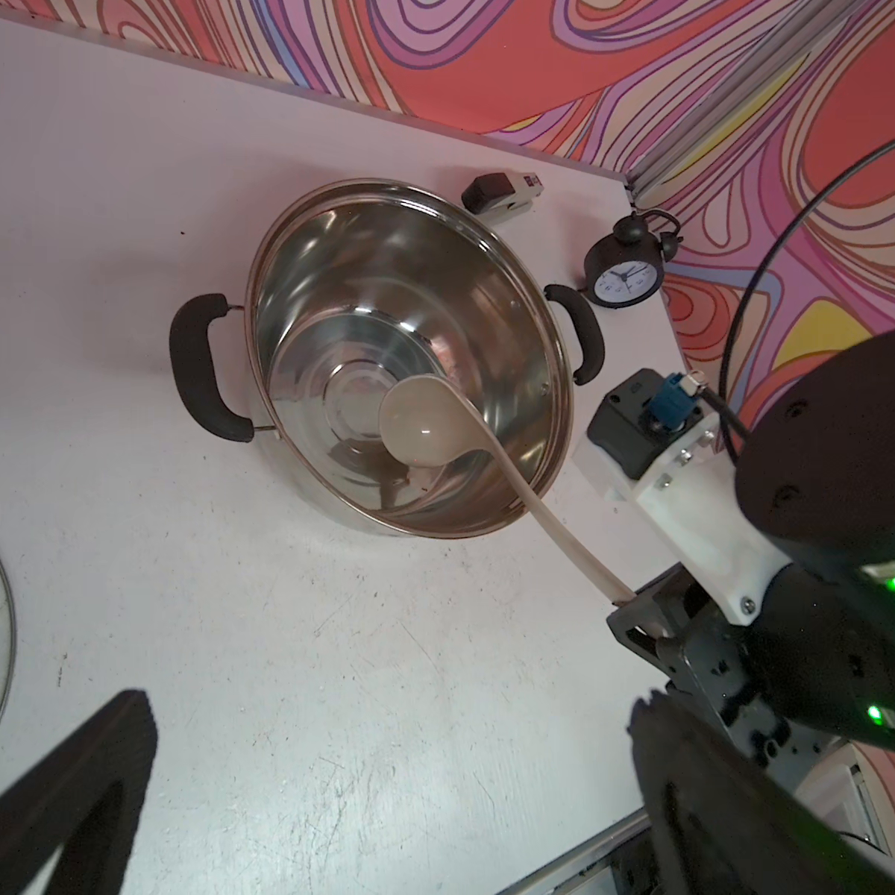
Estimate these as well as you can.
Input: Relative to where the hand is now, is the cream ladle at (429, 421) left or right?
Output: right
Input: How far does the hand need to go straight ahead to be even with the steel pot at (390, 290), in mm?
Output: approx. 396 mm
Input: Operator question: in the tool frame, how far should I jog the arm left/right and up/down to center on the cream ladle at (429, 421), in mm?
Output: 28 mm right; 82 mm down
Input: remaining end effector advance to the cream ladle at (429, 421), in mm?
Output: approx. 305 mm
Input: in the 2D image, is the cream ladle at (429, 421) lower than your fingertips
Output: no
